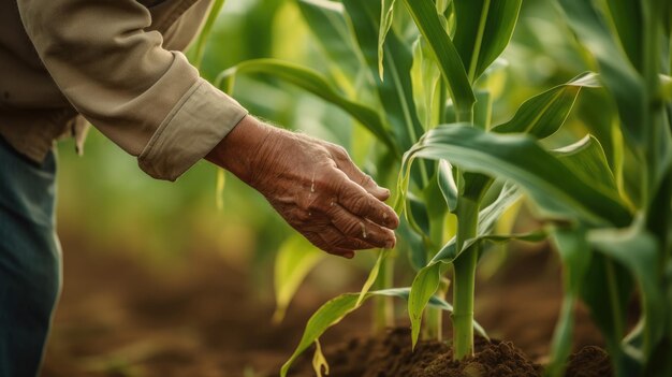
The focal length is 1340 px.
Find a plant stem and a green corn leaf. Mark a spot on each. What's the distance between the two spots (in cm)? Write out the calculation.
Plant stem: pixel (465, 278), depth ≈ 138.3 cm
Green corn leaf: pixel (522, 171), depth ≈ 114.8 cm
Gap across the image ≈ 11.1 cm
Depth gap = 138.3 − 114.8 = 23.5 cm
Total distance = √(gap across the image² + depth gap²) = √(11.1² + 23.5²) = 26.0 cm
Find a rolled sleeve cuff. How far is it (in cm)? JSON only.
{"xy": [190, 131], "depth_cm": 126.3}
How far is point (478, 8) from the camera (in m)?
1.340
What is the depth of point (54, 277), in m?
1.631
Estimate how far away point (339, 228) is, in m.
1.279
